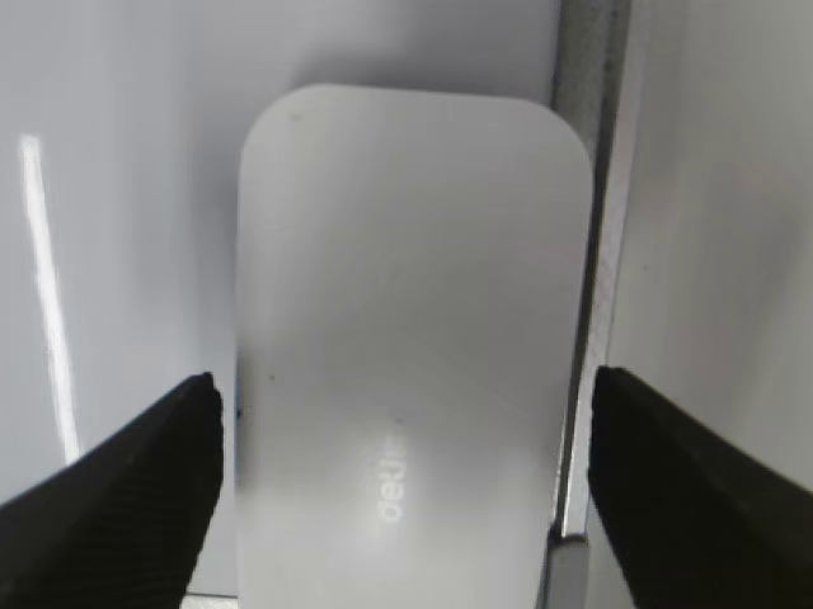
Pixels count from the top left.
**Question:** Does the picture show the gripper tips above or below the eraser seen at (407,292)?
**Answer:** Below.

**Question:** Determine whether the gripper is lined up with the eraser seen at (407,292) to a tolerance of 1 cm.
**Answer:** No.

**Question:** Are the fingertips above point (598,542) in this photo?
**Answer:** Yes.

